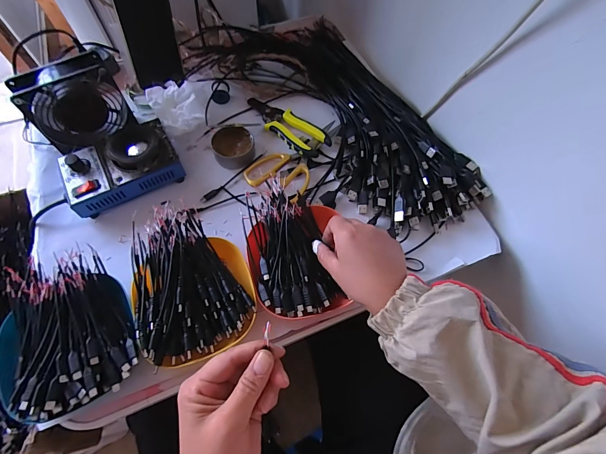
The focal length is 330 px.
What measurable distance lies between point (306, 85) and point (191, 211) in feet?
1.016

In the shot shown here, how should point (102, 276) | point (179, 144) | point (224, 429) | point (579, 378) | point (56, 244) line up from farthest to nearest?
point (179, 144) → point (56, 244) → point (102, 276) → point (579, 378) → point (224, 429)

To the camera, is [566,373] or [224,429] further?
[566,373]

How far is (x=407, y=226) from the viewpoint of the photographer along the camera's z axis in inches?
17.41

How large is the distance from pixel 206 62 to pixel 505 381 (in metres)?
0.586

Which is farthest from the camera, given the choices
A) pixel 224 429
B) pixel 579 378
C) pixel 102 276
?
pixel 102 276

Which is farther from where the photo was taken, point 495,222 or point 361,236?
point 495,222

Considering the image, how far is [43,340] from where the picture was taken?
1.132ft

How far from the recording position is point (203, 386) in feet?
0.857

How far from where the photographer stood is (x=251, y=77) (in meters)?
0.558

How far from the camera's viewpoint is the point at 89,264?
1.281 feet

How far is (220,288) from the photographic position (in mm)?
378

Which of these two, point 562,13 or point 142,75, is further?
point 142,75

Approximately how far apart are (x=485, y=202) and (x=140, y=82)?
574mm

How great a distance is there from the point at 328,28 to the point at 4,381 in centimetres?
73.0

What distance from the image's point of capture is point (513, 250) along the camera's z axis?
460mm

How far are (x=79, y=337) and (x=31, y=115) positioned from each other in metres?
0.300

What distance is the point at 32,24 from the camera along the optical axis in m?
1.210

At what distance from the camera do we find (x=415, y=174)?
0.465m

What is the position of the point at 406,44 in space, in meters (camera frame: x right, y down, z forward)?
(0.166, -0.293, 0.522)

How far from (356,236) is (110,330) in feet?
0.943

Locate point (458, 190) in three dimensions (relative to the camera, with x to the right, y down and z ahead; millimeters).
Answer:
(216, -51, 451)

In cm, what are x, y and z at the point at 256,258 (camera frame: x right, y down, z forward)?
(-5.7, 3.9, 40.3)
